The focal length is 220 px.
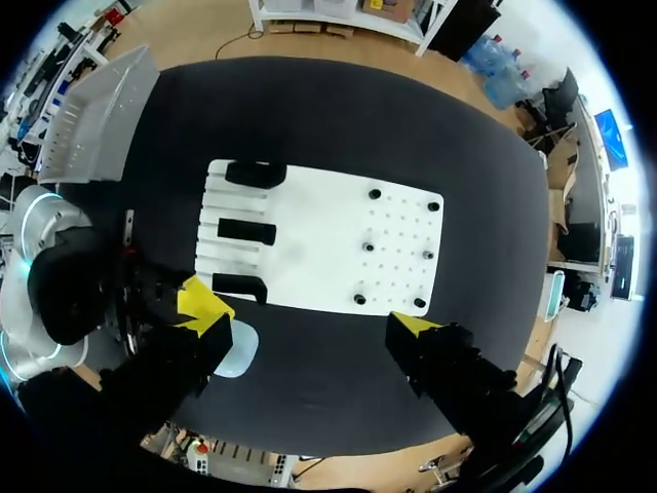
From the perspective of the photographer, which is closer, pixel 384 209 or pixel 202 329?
pixel 202 329

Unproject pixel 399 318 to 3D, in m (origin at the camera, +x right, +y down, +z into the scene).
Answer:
(0.040, 0.038, 0.094)

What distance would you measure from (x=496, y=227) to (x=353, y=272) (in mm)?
248

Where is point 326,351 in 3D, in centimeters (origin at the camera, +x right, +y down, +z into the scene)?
(1.4, 14.1, 24.8)

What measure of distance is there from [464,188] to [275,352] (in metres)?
0.340

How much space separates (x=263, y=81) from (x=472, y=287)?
1.380 ft

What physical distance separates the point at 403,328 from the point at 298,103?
27.2cm

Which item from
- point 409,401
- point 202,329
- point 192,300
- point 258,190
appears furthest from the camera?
point 409,401

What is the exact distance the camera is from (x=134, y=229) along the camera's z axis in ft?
0.774

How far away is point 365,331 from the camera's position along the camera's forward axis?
0.249 m

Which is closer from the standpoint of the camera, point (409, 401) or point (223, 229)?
point (223, 229)

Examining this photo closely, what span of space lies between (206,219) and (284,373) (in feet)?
0.721

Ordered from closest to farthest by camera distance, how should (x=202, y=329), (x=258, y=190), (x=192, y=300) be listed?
(x=202, y=329), (x=192, y=300), (x=258, y=190)

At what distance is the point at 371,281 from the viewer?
24.2 centimetres

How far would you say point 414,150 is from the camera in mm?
246

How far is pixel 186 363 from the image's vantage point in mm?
57

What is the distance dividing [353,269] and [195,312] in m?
0.172

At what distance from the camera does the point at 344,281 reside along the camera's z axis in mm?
241

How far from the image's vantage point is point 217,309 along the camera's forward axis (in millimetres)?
124

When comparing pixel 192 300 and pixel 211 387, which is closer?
pixel 192 300

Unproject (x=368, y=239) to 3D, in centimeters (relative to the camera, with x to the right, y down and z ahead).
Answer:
(5.9, 0.0, 24.1)

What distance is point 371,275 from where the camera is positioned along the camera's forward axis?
0.795 ft

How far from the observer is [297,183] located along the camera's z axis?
9.29 inches
